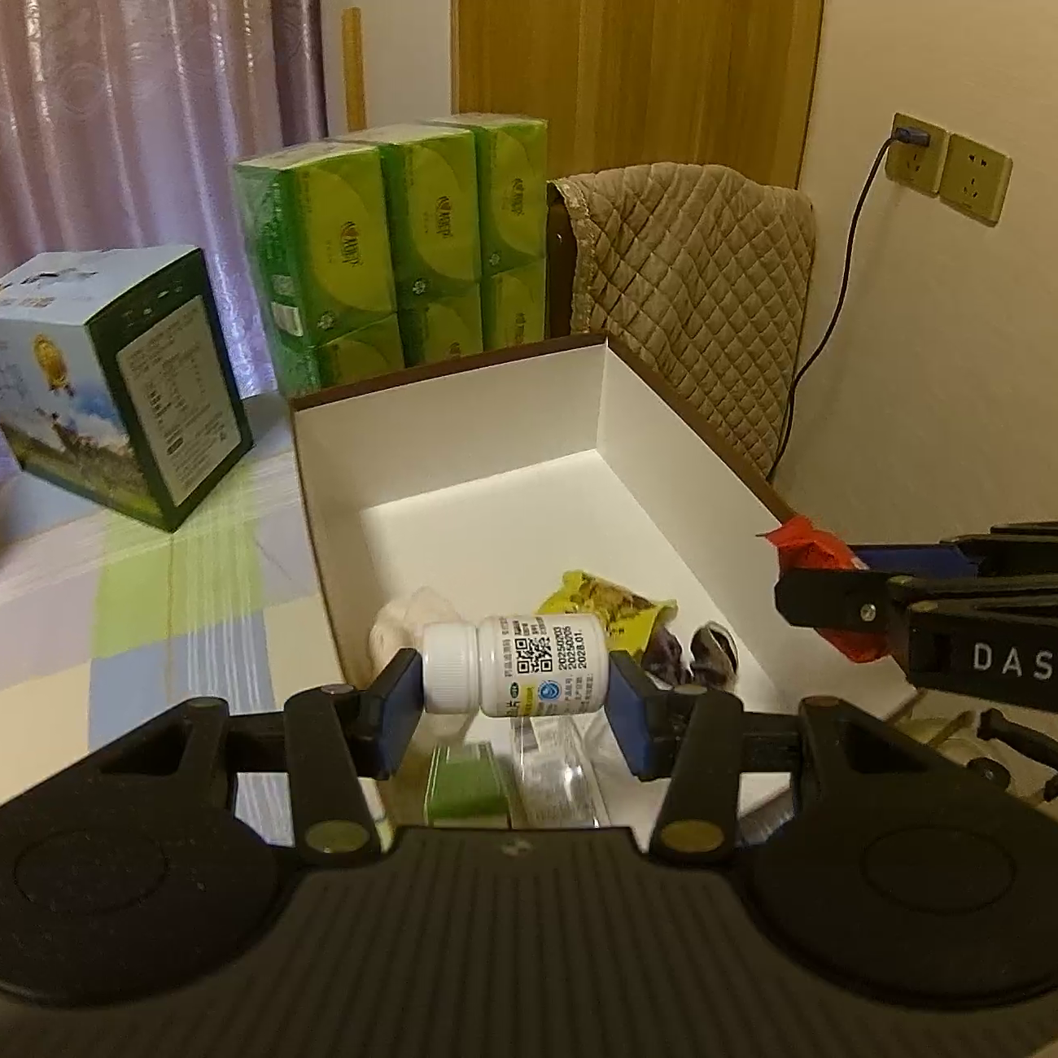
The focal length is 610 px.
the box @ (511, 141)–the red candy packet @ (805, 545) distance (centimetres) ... 40.4
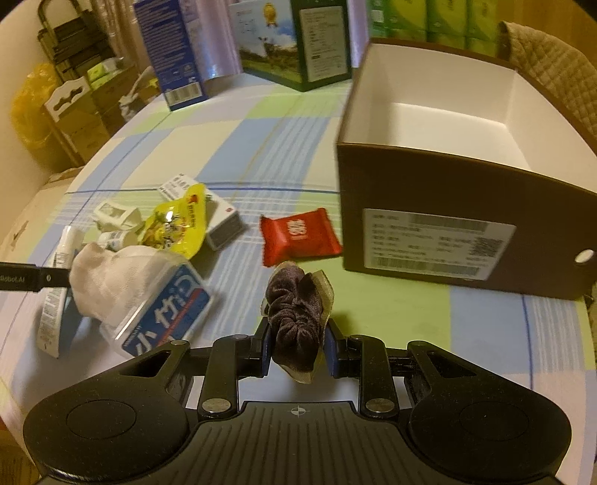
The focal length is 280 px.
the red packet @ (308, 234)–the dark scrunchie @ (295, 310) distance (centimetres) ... 11.2
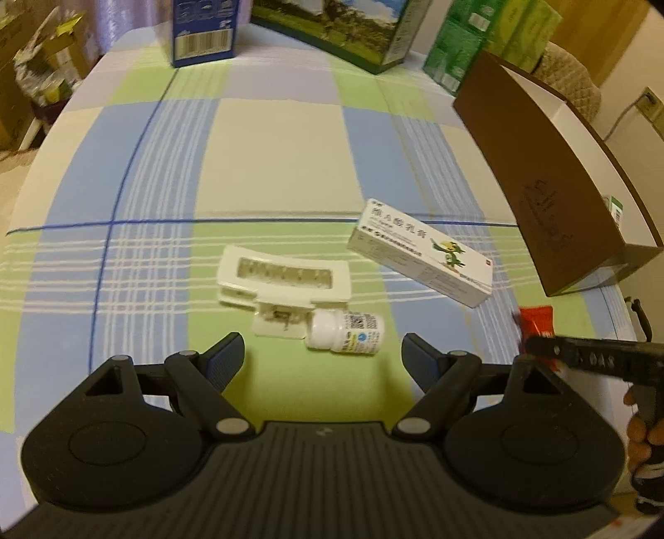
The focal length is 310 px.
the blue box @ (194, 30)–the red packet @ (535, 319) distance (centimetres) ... 50.4
